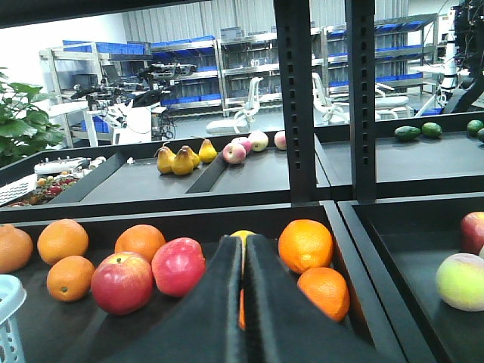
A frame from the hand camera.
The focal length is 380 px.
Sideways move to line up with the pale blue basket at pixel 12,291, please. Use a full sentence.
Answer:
With respect to the gripper tips, the lateral displacement of the pale blue basket at pixel 12,291 is 9.6 in to the left.
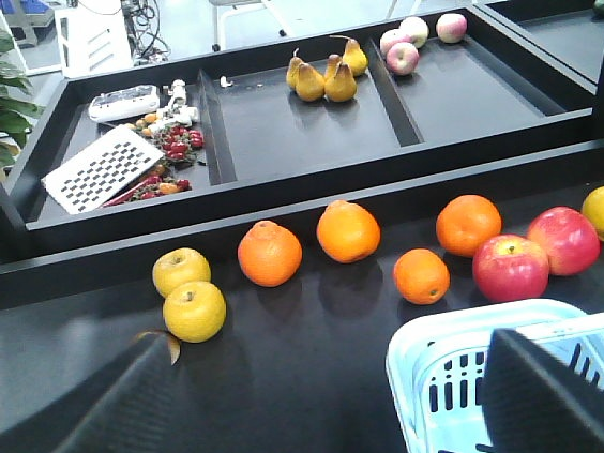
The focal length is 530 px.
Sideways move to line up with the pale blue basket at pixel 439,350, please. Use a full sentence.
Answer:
With respect to the gripper tips, the lateral displacement of the pale blue basket at pixel 439,350 is 3.2 in to the right.
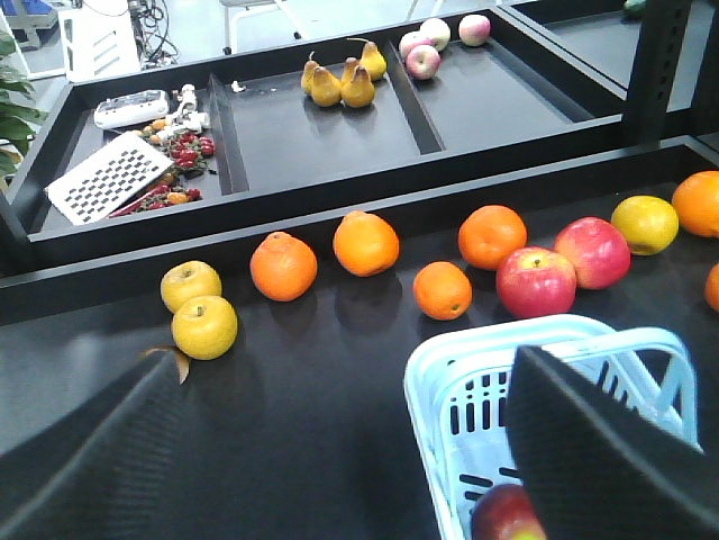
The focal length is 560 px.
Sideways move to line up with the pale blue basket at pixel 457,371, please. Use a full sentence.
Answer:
With respect to the gripper tips, the lateral displacement of the pale blue basket at pixel 457,371 is 3.1 in to the right.
